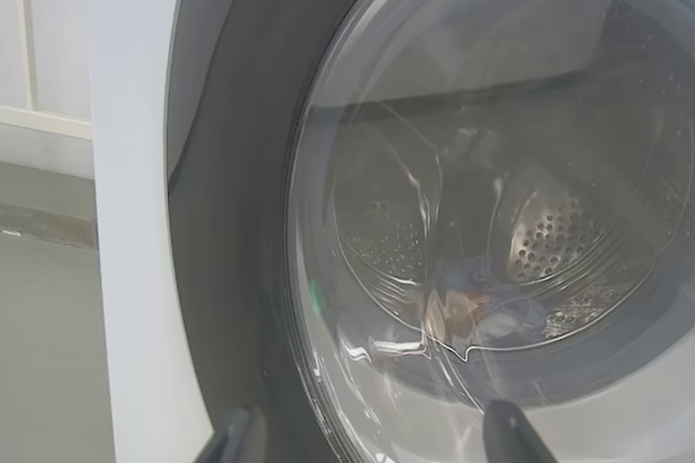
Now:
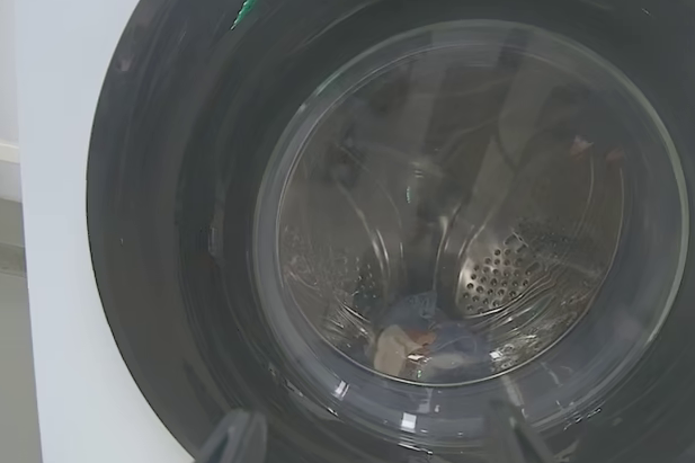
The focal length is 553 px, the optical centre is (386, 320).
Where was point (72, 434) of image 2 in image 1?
[139, 395]
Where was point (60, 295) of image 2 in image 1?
[127, 261]
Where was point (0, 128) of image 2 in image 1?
[56, 102]
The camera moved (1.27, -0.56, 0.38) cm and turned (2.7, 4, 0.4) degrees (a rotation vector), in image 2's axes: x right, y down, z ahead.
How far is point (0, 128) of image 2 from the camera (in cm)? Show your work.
In image 1: (56, 102)
Lens distortion: too large to triangulate
Depth by eye ≈ 100.0 cm
